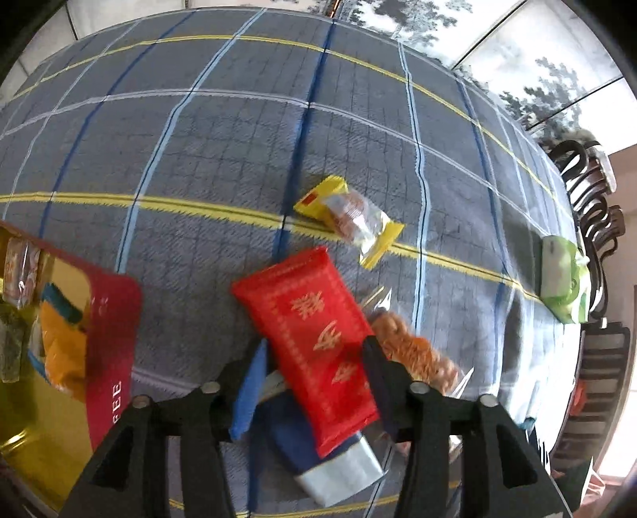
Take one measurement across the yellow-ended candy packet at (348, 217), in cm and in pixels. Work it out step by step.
True size ~ 6.1 cm
Edges: (313, 188), (387, 249)
Size in the image = sqrt((387 - 313)**2 + (249 - 188)**2) = 96 px
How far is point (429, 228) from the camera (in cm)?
17.6
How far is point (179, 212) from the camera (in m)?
0.13
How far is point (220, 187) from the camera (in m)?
0.14
